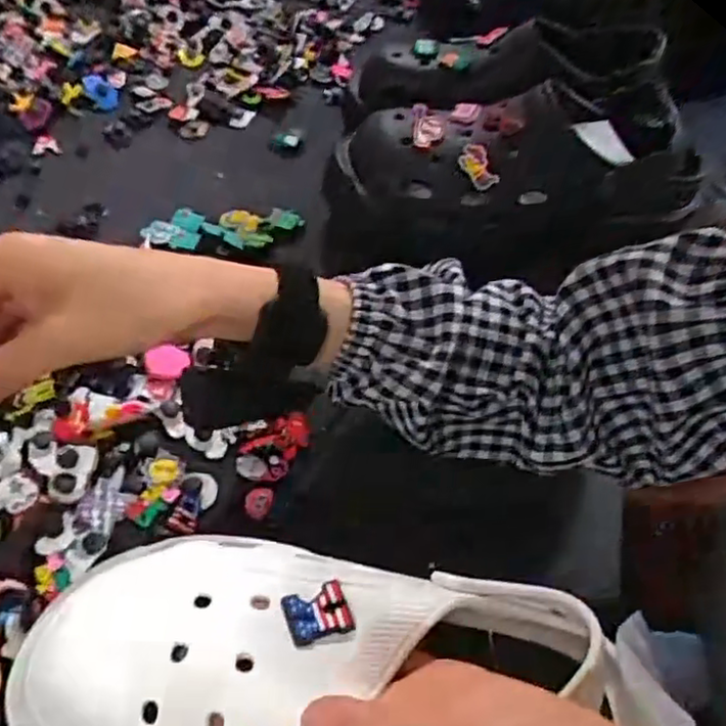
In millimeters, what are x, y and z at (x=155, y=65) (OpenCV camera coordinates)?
(-197, -282, 662)

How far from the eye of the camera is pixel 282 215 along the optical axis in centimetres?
54.0

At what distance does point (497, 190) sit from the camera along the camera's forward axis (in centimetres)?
49.0

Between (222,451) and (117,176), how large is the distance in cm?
28.3

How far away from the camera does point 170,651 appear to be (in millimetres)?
269

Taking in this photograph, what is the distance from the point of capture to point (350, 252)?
1.688 feet

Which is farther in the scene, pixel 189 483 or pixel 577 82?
pixel 577 82

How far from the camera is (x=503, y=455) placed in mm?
424

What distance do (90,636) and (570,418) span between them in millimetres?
240

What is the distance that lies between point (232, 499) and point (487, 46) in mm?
411

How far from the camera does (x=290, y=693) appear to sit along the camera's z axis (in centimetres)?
25.7

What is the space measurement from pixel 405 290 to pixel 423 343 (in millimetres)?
30

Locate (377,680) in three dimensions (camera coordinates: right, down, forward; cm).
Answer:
(0.6, 12.2, 26.9)

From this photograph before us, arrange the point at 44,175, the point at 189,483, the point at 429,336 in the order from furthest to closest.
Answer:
the point at 44,175
the point at 189,483
the point at 429,336

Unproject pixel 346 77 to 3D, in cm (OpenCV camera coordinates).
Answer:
(-1.6, -27.9, 68.1)

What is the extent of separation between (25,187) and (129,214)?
0.271 ft

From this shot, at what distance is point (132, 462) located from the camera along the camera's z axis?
0.40m

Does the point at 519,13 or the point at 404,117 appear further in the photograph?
the point at 519,13

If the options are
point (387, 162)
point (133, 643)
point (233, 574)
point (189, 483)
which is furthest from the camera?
point (387, 162)

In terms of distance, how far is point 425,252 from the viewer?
0.52m

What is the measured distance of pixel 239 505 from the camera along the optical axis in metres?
0.42

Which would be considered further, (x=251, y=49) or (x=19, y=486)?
(x=251, y=49)

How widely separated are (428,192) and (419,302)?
15.3 cm
